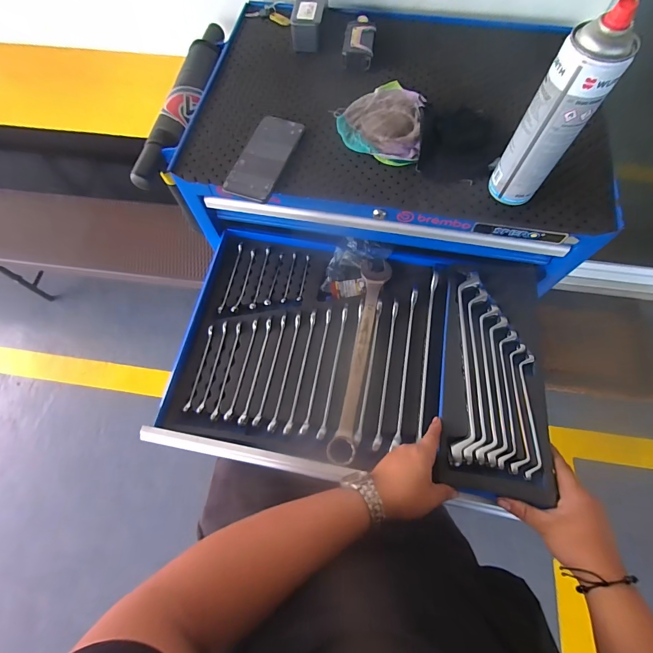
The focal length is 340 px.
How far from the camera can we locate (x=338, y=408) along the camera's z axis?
55.2 centimetres

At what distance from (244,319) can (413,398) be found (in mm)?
319

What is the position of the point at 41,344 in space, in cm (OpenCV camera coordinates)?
(-125.2, 7.9, 149.7)

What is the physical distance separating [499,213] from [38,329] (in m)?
1.85

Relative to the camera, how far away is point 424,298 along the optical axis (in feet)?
2.00

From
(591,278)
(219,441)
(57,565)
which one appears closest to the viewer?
(219,441)

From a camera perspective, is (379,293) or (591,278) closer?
(379,293)

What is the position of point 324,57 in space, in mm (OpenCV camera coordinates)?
(-4, -481, 611)

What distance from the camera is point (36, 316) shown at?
154.7 centimetres

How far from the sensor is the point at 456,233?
539 millimetres

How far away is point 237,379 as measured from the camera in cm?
57.8

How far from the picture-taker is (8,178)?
164.9 centimetres

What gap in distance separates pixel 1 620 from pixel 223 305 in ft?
4.78

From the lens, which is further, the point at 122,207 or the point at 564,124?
the point at 122,207

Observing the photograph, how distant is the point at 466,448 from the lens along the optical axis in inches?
18.58

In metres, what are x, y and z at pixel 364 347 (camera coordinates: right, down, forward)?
(0.063, 0.036, 0.573)

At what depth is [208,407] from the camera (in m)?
0.56

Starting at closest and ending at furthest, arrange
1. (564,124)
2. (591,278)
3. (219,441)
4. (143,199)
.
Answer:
(564,124)
(219,441)
(591,278)
(143,199)

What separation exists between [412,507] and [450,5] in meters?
0.92

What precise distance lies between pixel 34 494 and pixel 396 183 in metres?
1.64

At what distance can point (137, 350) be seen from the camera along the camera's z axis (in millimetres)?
1574

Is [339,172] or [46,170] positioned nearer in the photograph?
[339,172]

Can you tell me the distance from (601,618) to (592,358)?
1.19 m
